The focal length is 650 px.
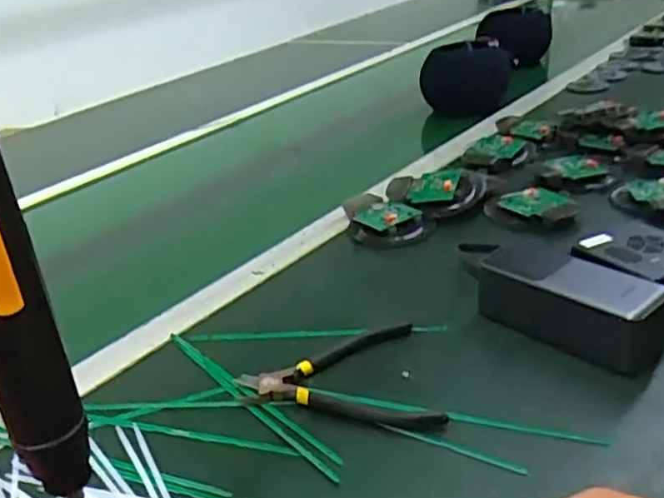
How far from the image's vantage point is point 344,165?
1224 mm

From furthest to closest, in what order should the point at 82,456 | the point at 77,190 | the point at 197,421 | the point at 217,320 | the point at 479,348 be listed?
the point at 77,190 > the point at 217,320 > the point at 479,348 > the point at 197,421 > the point at 82,456

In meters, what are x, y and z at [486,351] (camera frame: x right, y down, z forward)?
(0.118, 0.080, 0.513)

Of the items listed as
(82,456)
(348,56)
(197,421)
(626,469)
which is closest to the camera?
(82,456)

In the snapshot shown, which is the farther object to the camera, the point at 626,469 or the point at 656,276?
the point at 656,276

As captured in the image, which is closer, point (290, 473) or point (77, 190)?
point (290, 473)

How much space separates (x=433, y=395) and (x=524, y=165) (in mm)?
419

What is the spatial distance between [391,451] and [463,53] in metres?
0.735

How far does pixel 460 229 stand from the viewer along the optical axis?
668 millimetres

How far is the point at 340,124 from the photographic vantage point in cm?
115.3

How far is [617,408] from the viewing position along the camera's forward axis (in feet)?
1.470

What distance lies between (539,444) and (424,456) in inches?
2.85

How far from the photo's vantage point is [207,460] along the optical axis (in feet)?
1.393

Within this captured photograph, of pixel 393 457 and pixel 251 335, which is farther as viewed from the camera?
pixel 251 335

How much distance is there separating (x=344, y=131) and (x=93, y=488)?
844mm

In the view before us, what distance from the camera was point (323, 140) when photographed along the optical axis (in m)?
1.192

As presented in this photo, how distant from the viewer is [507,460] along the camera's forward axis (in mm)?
408

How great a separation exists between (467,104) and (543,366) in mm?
703

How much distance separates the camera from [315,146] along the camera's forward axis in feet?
3.954

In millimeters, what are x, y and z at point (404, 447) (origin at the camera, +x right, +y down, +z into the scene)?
(46, 129, 424)

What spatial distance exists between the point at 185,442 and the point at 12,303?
0.240m

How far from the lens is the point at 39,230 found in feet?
3.667

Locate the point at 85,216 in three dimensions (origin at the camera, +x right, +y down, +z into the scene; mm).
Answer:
(-444, -58, 1143)
